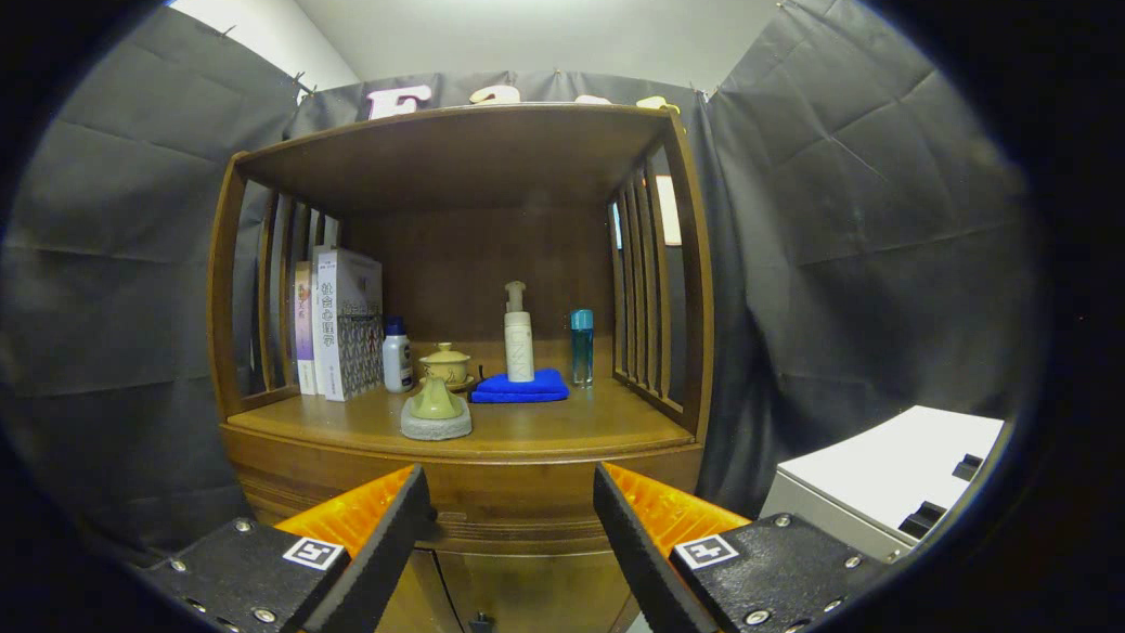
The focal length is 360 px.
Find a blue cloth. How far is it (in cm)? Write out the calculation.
Position in the image: (546, 389)
Opposite edges: (474, 390), (564, 383)
Span in the image = √((564 - 474)² + (390 - 383)²) = 90 px
Actual span ≈ 14.2 cm
Depth = focal length × actual span / span in the image = 360 × 14.2 / 90 = 56.8 cm
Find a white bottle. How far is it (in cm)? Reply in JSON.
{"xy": [517, 319], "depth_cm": 67.1}
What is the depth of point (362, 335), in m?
0.59
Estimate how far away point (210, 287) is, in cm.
33.4
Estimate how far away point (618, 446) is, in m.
0.30
